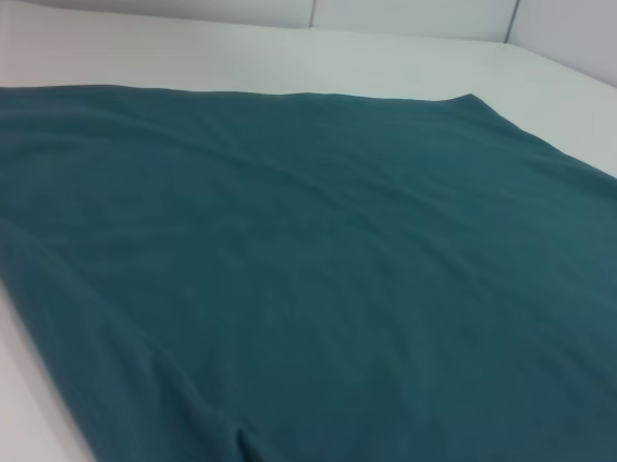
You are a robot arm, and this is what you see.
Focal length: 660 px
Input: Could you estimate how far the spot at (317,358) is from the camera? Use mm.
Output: About 304 mm
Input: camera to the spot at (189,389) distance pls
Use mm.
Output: About 272 mm
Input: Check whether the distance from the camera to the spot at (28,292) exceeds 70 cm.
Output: No
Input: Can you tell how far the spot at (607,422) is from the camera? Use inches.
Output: About 11.9 in
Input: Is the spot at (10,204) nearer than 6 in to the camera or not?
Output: No
